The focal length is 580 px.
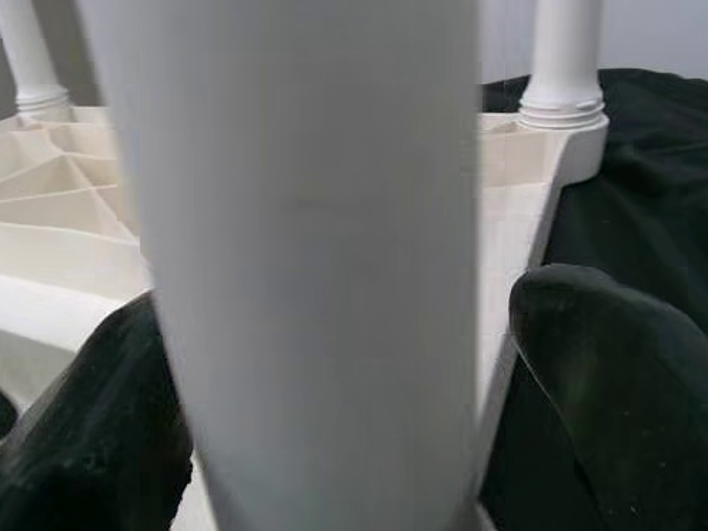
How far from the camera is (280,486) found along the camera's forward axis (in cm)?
6.4

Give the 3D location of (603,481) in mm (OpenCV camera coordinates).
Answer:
(32, 28, 77)

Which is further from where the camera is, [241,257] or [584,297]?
[584,297]

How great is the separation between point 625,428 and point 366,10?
0.057 metres

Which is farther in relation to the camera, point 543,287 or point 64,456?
point 543,287

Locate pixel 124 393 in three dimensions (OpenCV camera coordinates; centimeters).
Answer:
(-2.5, 1.4, 6.3)

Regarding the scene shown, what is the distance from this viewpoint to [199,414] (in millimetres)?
66

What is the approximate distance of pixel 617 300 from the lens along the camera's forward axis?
7.8cm

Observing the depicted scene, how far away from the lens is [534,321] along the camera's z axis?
93 millimetres

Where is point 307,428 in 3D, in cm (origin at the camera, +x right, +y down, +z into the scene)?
(-0.5, 1.7, 6.0)

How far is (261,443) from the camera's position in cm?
6.2

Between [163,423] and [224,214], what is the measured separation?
0.029 meters

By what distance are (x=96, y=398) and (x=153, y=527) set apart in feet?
0.056

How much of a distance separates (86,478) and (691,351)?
0.066 meters

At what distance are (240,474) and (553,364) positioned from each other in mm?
50

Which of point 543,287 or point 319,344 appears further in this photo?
point 543,287

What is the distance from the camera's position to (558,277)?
9.3 centimetres

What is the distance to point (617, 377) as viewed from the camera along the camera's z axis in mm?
73

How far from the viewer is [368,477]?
63 mm

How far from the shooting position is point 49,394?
6.5 centimetres
